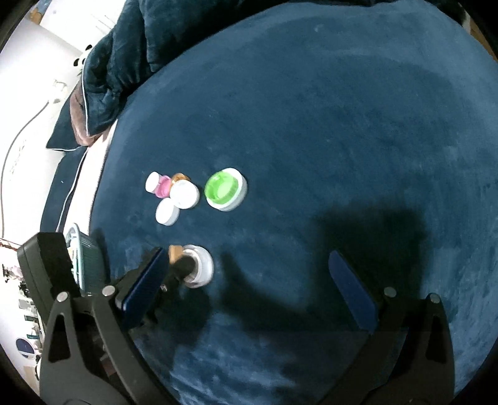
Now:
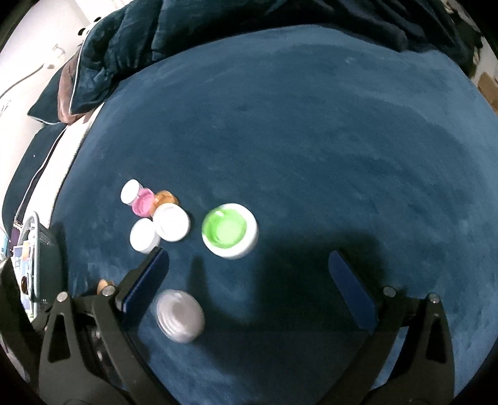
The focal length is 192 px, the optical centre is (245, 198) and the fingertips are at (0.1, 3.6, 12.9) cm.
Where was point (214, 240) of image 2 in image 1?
[214, 198]
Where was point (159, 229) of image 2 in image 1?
[176, 203]
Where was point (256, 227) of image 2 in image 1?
[243, 180]
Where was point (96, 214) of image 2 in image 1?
[129, 210]
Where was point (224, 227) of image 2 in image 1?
[221, 187]
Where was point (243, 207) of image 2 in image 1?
[234, 169]
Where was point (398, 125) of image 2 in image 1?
[367, 74]
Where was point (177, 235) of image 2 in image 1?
[190, 203]
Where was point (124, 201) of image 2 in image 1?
[148, 190]
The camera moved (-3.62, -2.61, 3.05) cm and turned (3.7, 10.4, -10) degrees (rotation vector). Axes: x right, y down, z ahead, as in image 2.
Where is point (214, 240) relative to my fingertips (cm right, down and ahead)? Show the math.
Same point in image 1: (214, 198)
Lens distortion: small
With the camera's turn undone = (214, 198) rotated by (-3.7, -10.4, 10) degrees = (176, 202)
Parallax in x = 176 - 214 = -38 px
Pixels from centre = 176 - 245 = -69 px
Depth = (focal length * move right - pixels from centre * move ahead) / parallax = (192 * (-3.62) - (-69) * 3.05) / (-38) = (-695.04 - (-210.45)) / (-38) = -484.59 / (-38) = 12.8 cm
Right of the camera = (x - centre x) * depth / focal length = (214 - 245) * 12.8 / 192 = -2.1 cm
Down from the camera = (y - centre y) * depth / focal length = (240 - 198) * 12.8 / 192 = 2.8 cm
From the fingertips = (right, down, depth) - fingertips = (-2.1, 2.8, 12.8) - (0.1, 3.6, 12.9) = (-2.2, -0.8, -0.1) cm
Between the fingers? maybe
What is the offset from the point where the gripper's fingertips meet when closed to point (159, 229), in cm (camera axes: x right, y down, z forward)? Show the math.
Same point in image 1: (176, 203)
Lens distortion: too large to triangulate
Depth by eye: about 15.5 cm
Right of the camera: about -7.6 cm
Down from the camera: about 2.7 cm
From the fingertips = (right, down, depth) - fingertips = (-7.6, 2.7, 15.5) - (0.1, 3.6, 12.9) = (-7.7, -0.9, 2.6) cm
Between the fingers? no
